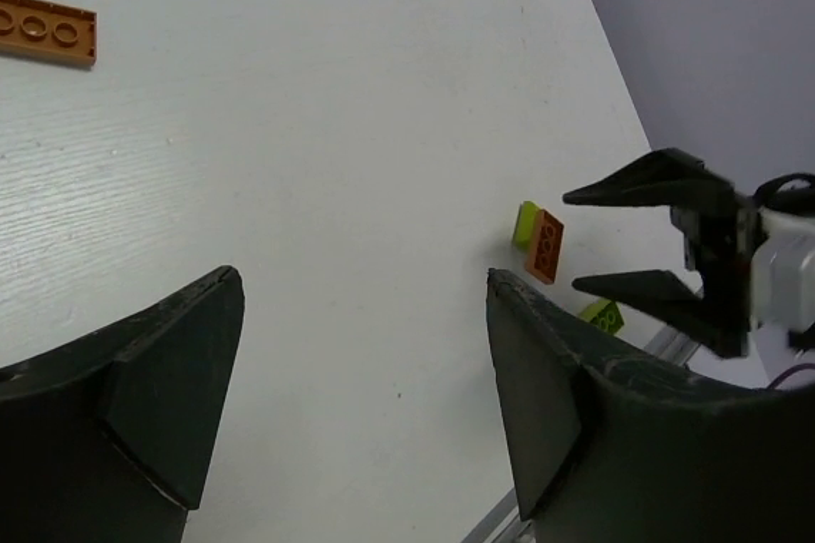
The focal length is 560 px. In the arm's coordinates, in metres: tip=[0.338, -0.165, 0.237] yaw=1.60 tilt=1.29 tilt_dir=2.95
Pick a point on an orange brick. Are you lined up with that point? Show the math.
Orange brick: pixel (543, 254)
Spot straight below the gripper: (138, 347)
Gap right in the image ~ 0.333 m
Gap up in the image ~ 0.104 m
Image right, in the arm's axes = (cos(yaw), sin(yaw)) = (cos(1.60), sin(1.60)) = (-0.029, 1.000)
Image up, in the arm's axes = (-sin(yaw), cos(yaw)) = (-1.000, -0.029)
Move = gap right * image right + gap up * image up = 0.333 * (-0.029, 1.000) + 0.104 * (-1.000, -0.029) = (-0.114, 0.330) m
Target = tip + move = (0.338, -0.165) + (-0.114, 0.330) = (0.224, 0.165) m
Length of the move = sqrt((-0.114)**2 + 0.330**2) = 0.349 m
Lined up (within 0.02 m)? 0.349 >= 0.02, so no
